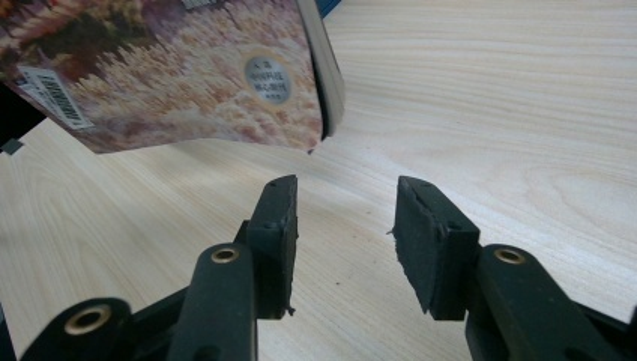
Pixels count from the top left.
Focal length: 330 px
> What's the depth to the point at x=583, y=124? Tell me briefly.
Depth: 176 millimeters.
> What's the spatial distance between the point at x=583, y=124 and the point at x=350, y=39? Tell me briefly.
Roughly 202 millimeters.
> how far between the point at x=383, y=45 and the point at x=113, y=175
Answer in a sentence.
They're about 272 millimeters apart.
> Tell me if the point at x=350, y=39 is beyond 200 millimeters from the camera.
Yes
> Between the point at x=383, y=45 and the point at x=553, y=142, what's closest to the camera? Tell me briefly.
The point at x=553, y=142, it seems.
> Does the camera see the point at x=113, y=175 from a shorter distance than the point at x=248, y=176?
No
> The point at x=134, y=250 is how far from the camera? Answer in a sentence.
Its depth is about 232 millimeters.
